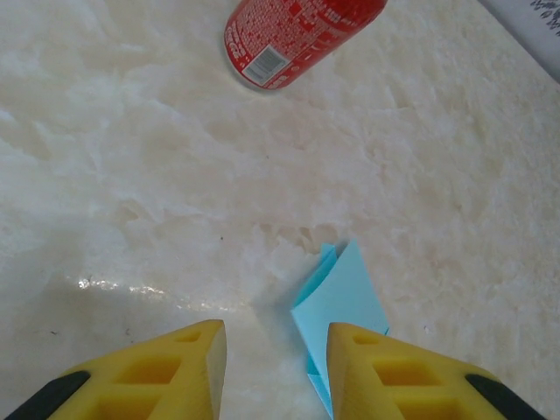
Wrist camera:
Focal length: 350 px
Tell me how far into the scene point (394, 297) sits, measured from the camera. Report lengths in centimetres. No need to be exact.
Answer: approximately 32 cm
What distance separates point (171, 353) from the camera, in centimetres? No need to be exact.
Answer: approximately 7 cm
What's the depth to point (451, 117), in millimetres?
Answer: approximately 424 mm
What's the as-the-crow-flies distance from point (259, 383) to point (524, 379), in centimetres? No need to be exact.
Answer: approximately 39 cm
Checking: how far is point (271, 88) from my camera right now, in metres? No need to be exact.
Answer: approximately 0.26 m
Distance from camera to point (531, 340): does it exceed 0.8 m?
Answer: no
